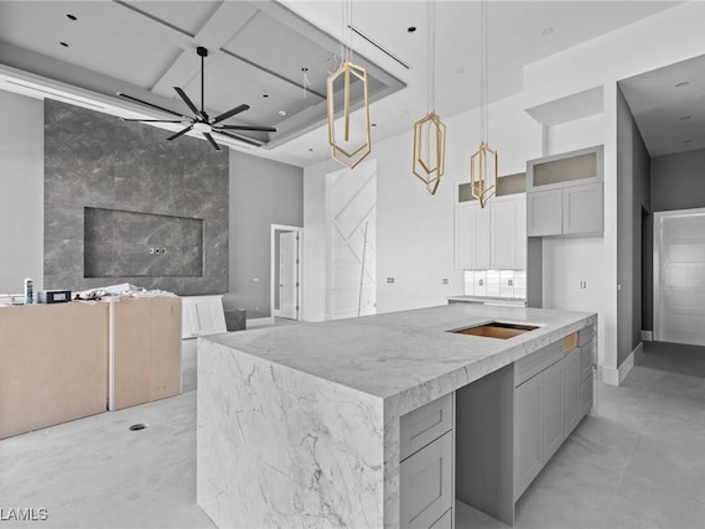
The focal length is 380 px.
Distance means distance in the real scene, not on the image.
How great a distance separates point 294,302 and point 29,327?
6693 mm

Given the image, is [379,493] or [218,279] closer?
[379,493]

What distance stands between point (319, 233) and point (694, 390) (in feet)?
22.3

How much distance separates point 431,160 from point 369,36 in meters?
2.90

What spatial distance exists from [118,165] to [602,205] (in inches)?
276

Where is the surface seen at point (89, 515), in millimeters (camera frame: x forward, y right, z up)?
(1923, -1317, -1262)

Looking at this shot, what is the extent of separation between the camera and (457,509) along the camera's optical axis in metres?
1.91

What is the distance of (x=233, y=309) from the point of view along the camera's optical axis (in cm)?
779

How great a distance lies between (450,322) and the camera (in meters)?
2.55

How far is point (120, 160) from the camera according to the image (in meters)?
6.30

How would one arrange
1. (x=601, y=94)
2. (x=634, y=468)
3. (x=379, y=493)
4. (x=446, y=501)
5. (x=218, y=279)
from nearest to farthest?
(x=379, y=493)
(x=446, y=501)
(x=634, y=468)
(x=601, y=94)
(x=218, y=279)

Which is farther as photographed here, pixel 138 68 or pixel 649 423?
pixel 138 68

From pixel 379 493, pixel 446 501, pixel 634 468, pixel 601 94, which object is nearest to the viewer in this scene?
pixel 379 493

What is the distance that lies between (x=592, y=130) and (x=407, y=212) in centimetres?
296

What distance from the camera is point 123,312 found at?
11.3 ft

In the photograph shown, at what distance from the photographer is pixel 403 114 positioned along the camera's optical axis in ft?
19.9

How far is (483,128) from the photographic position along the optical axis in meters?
5.68

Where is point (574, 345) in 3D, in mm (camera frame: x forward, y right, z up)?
(2659, 1567, -569)

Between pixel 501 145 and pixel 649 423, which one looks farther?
pixel 501 145

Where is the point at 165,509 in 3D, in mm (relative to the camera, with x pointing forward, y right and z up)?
(1959, -958, -1257)

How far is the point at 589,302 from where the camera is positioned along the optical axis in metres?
4.79

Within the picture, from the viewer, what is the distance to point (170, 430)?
2.96m

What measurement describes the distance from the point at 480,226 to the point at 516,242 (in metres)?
0.61
